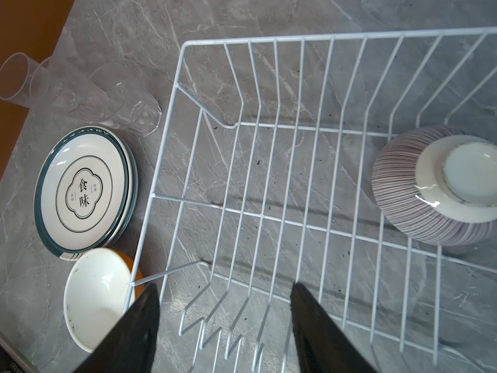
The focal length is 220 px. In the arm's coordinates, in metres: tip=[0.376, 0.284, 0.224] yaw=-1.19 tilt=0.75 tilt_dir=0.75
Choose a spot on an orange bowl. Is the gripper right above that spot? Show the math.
Orange bowl: at (96, 295)
Where the gripper would land: (274, 244)
Gap right in the image ≈ -0.263 m
Gap up in the image ≈ -0.073 m
Image right, in the arm's axes = (cos(yaw), sin(yaw)) = (cos(-1.19), sin(-1.19)) = (0.372, -0.928)
Image up, in the arm's axes = (-sin(yaw), cos(yaw)) = (0.928, 0.372)
Move = gap right * image right + gap up * image up = -0.263 * (0.372, -0.928) + (-0.073) * (0.928, 0.372) = (-0.166, 0.217) m
Goal = tip + move = (0.376, 0.284) + (-0.166, 0.217) = (0.210, 0.501) m
Distance to move = sqrt((-0.166)^2 + 0.217^2) = 0.273 m
Lined up (within 0.02 m)? 0.273 >= 0.02, so no
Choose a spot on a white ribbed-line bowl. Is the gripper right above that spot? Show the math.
White ribbed-line bowl: at (445, 184)
Where the gripper would land: (274, 244)
Gap right in the image ≈ 0.148 m
Gap up in the image ≈ 0.054 m
Image right, in the arm's axes = (cos(yaw), sin(yaw)) = (cos(-1.19), sin(-1.19)) = (0.372, -0.928)
Image up, in the arm's axes = (-sin(yaw), cos(yaw)) = (0.928, 0.372)
Move = gap right * image right + gap up * image up = 0.148 * (0.372, -0.928) + 0.054 * (0.928, 0.372) = (0.105, -0.117) m
Goal = tip + move = (0.376, 0.284) + (0.105, -0.117) = (0.481, 0.167) m
Distance to move = sqrt(0.105^2 + (-0.117)^2) = 0.157 m
Lined up (within 0.02 m)? 0.157 >= 0.02, so no
